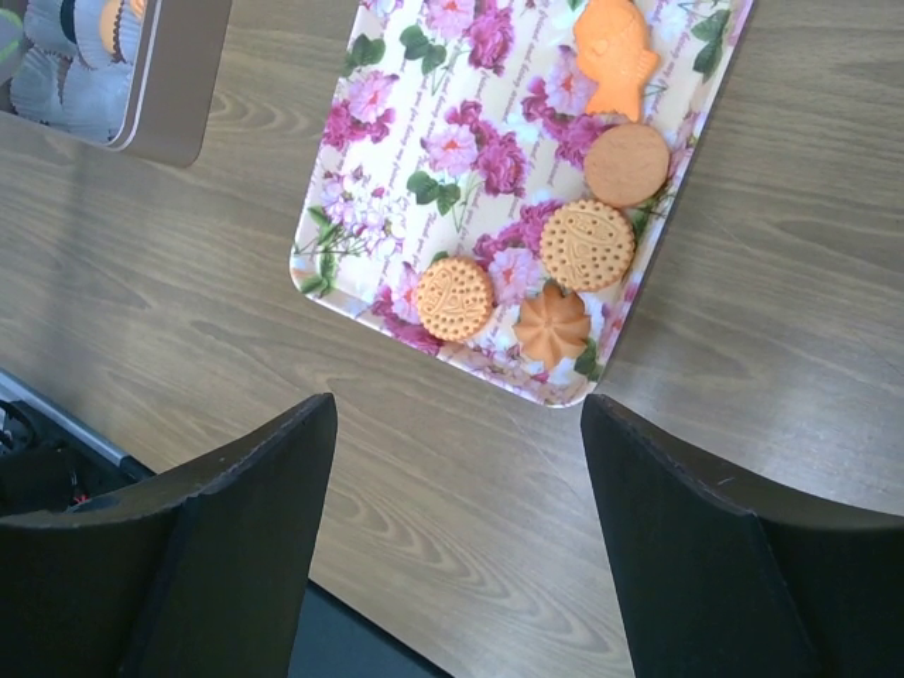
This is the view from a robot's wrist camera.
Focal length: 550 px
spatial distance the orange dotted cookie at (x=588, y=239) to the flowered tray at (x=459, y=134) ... 10.2 cm
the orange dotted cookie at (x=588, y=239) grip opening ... 4.7 cm
